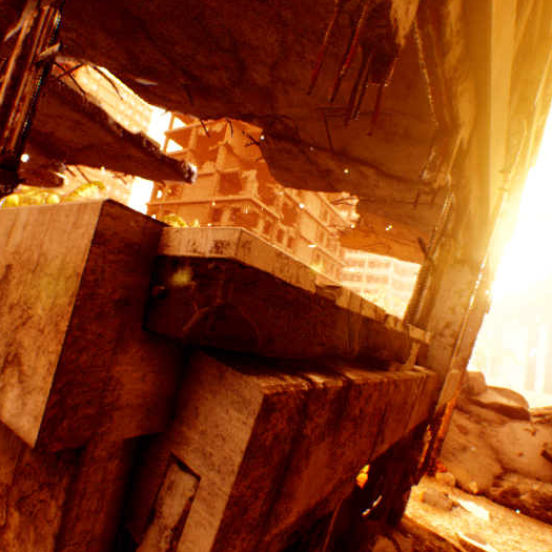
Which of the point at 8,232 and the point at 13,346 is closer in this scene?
the point at 13,346

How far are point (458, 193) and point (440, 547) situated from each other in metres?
4.97

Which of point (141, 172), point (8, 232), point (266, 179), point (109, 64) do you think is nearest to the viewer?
point (8, 232)

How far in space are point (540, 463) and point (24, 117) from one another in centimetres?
1242

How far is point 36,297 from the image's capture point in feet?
3.25

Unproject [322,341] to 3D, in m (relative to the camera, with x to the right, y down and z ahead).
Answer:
(0.19, 0.28, 1.46)

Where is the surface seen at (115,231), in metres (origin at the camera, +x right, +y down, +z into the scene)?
(-0.47, -0.13, 0.95)

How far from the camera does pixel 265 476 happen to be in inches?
47.1

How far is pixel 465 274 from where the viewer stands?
5.18 metres

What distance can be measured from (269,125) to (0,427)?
16.1ft

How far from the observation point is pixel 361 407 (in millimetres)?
1995

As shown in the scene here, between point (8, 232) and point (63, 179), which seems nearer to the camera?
point (8, 232)

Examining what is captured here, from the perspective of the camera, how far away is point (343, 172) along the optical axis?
570cm

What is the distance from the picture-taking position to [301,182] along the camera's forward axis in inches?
267

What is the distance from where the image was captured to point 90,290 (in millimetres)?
903

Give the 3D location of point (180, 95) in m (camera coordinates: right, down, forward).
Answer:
(-1.45, -2.73, 4.97)

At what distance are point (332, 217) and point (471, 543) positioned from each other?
44354mm

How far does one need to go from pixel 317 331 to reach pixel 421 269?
2276 mm

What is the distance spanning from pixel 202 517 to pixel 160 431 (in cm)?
32

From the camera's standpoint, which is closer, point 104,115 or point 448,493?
point 104,115

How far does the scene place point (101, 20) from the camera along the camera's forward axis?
3513 millimetres

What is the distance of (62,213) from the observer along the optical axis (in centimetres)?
102

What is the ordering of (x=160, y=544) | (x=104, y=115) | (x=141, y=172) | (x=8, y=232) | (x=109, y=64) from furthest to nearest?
(x=141, y=172) > (x=104, y=115) > (x=109, y=64) > (x=8, y=232) > (x=160, y=544)
